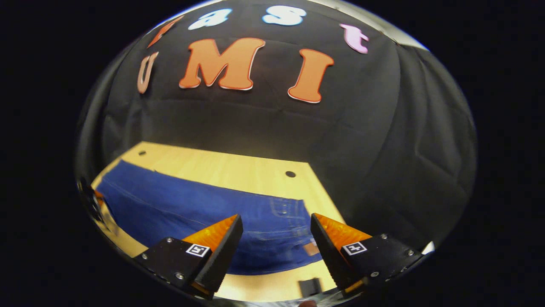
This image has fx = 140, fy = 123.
Which is farther away in this picture, point <258, 131> or the jeans at <205, 213>?
Point <258, 131> is the farther one.
How far does point <250, 230> lie from the point of view of this shot in inches?
About 11.9 inches from the camera.
Estimate, in the real 3D scene, the distance from point <285, 84> to the jeans at <205, 213>. [inches]
Close to 23.0 inches.
Quick one: point <323, 90> or point <283, 215>, which is farther out from the camera?
Looks like point <323, 90>.
